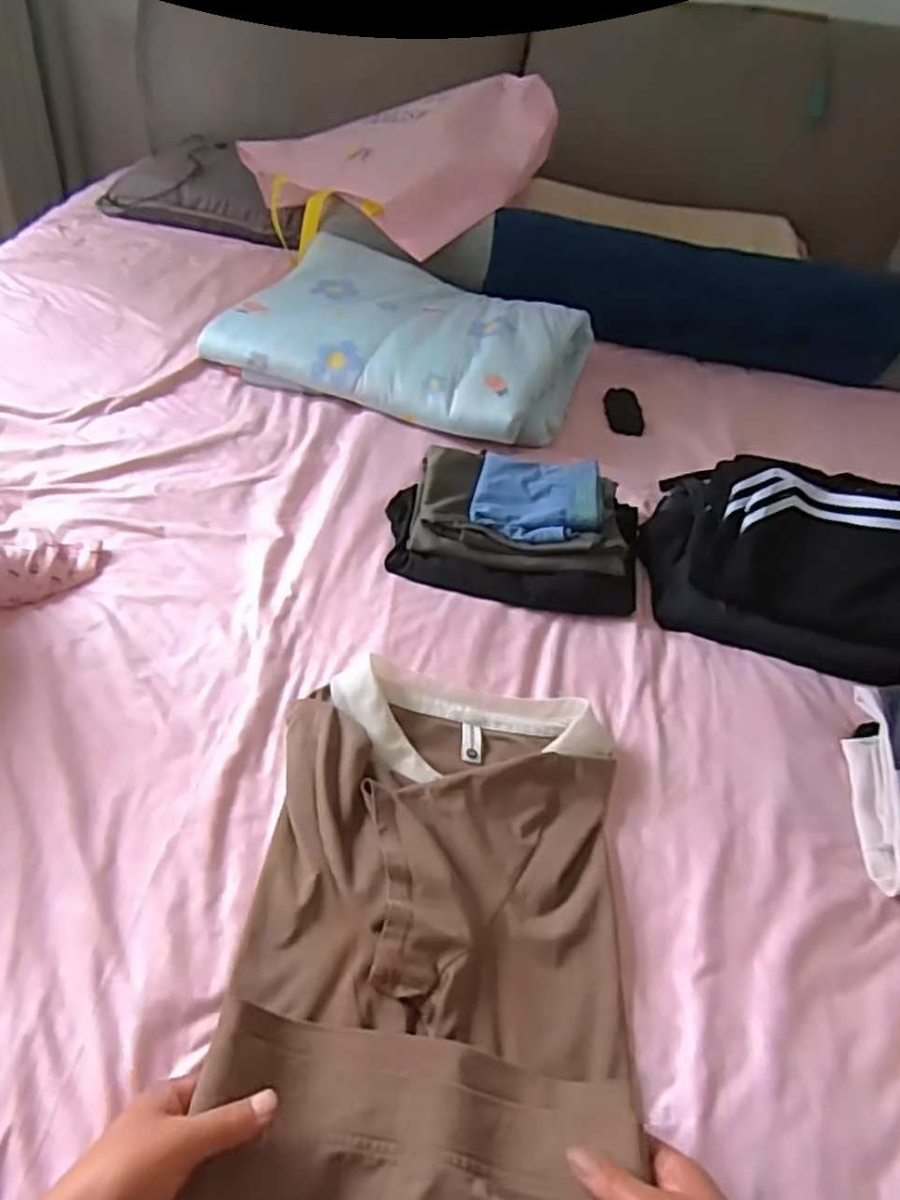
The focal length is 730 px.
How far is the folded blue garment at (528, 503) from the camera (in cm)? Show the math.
Edge pixels: (471, 498), (604, 510)
Actual size ≈ 15.3 cm
Apparent size = √((604 − 471)² + (510 − 498)²) = 134 px
Distance = focal length × actual size / apparent size = 730 × 15.3 / 134 = 83.4 cm
